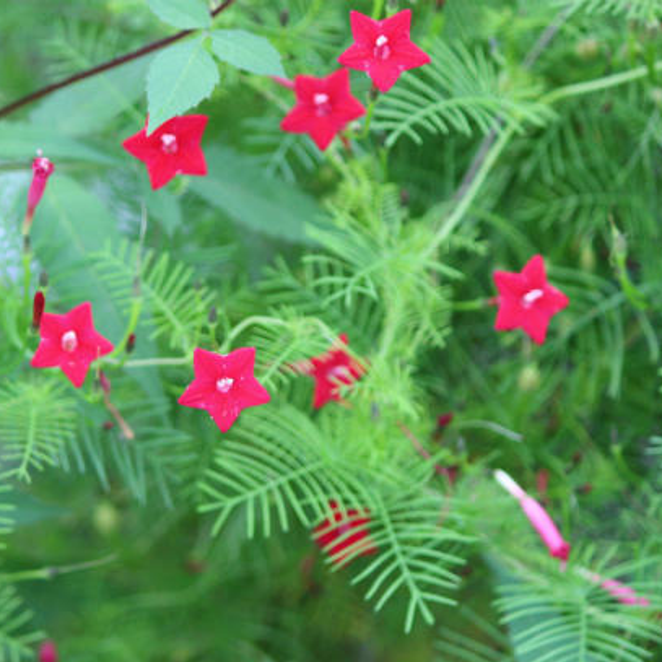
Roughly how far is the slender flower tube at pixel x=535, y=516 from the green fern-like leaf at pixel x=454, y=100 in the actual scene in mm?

107mm

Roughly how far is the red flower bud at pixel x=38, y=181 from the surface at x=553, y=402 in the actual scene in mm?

181mm

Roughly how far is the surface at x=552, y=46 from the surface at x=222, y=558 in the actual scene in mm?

183mm

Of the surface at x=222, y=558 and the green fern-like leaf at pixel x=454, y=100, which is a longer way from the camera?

The surface at x=222, y=558

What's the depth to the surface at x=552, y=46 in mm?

454mm

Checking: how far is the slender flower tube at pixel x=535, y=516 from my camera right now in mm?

383mm

